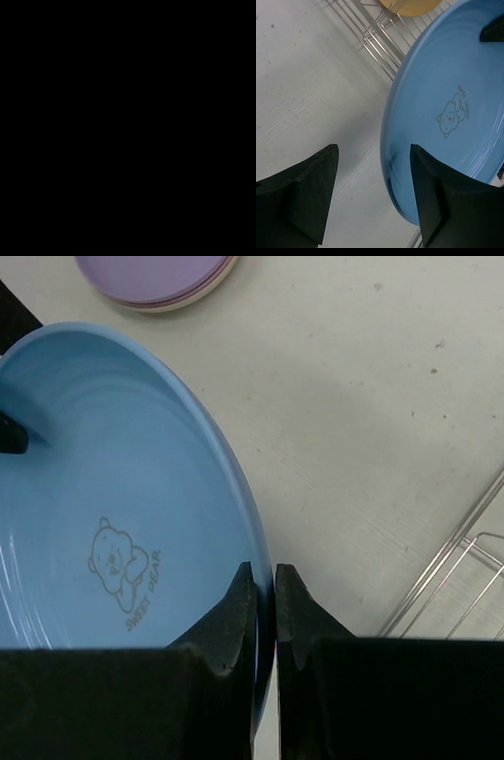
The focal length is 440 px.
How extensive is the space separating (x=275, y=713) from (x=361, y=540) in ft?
0.589

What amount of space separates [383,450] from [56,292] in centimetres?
43.2

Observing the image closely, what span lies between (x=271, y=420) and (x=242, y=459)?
0.049 meters

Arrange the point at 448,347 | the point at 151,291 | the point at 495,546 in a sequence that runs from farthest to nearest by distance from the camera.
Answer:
the point at 151,291 > the point at 448,347 > the point at 495,546

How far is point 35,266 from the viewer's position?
1.790ft

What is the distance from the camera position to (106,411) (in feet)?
0.619

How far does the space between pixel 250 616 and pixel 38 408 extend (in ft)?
0.529

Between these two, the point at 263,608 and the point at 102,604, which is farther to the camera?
the point at 102,604

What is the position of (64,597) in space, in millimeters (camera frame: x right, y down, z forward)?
(-93, 45, 221)

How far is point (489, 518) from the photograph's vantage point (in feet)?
1.255

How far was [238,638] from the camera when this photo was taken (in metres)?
0.083

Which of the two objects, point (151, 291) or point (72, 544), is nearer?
point (72, 544)

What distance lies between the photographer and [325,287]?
0.450 metres

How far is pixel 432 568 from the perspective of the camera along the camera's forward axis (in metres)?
0.389

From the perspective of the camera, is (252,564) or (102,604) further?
(102,604)

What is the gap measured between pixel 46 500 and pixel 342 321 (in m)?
0.348

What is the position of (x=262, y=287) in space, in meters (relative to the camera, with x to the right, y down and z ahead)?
(0.012, -0.237, 0.467)

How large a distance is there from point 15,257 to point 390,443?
0.518 m

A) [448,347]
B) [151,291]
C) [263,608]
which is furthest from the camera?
[151,291]

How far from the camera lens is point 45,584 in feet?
0.741

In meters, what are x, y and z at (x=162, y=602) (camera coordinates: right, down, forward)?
(-0.038, 0.040, 0.188)

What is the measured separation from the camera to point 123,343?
0.531 ft

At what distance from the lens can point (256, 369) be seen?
1.496 feet
